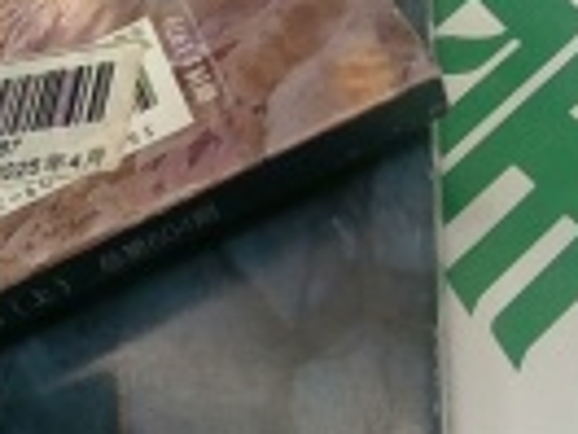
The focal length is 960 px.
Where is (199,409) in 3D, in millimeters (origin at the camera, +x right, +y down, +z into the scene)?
(-9, 19, 94)

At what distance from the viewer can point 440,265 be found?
0.320 feet

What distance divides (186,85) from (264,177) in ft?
0.052

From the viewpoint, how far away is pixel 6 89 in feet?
0.377

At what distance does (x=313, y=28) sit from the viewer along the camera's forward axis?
0.351 ft

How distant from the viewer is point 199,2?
115 millimetres

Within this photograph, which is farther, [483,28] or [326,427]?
[483,28]

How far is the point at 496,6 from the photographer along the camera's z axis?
0.124 m

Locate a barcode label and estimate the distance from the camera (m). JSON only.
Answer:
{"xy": [6, 103], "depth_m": 0.114}

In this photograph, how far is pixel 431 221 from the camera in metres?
0.100

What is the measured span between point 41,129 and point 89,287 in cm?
2.0

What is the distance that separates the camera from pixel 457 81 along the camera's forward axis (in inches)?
4.69

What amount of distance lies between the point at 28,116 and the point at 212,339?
0.118 feet

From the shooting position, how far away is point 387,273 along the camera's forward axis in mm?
97

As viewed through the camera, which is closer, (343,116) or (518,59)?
(343,116)

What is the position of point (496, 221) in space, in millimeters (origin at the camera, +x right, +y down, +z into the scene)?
(23, 0, 106)
